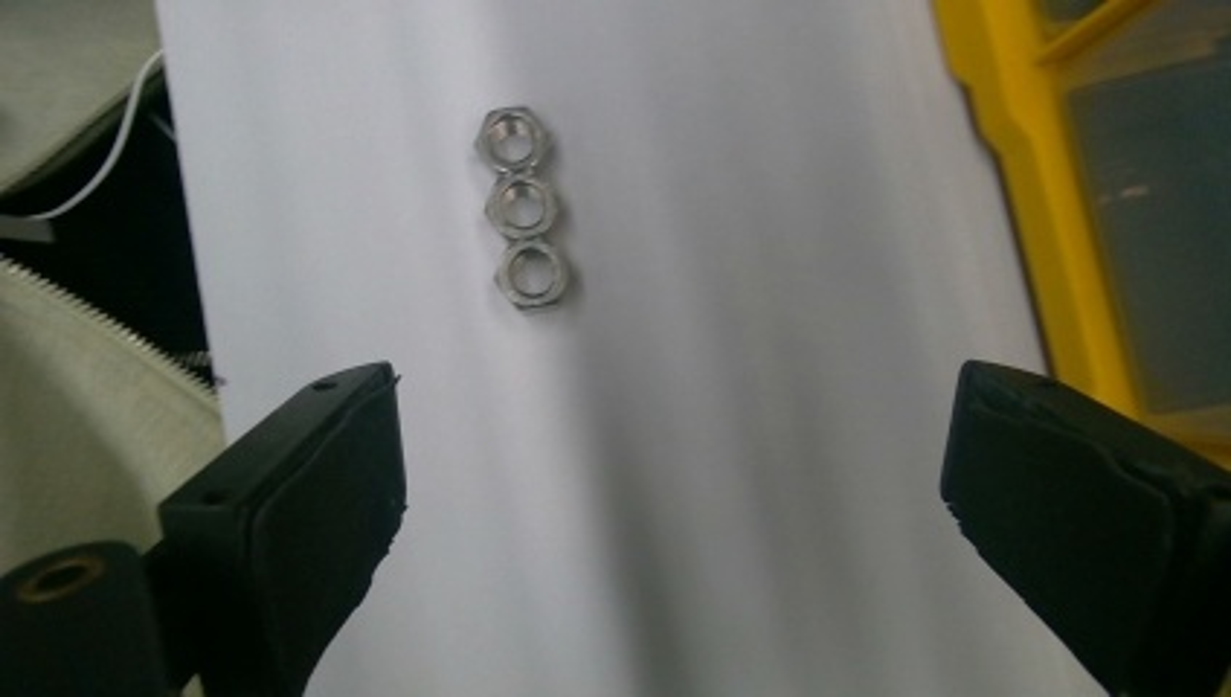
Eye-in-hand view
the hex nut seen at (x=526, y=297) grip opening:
0.02 m
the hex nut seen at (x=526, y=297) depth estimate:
0.20 m
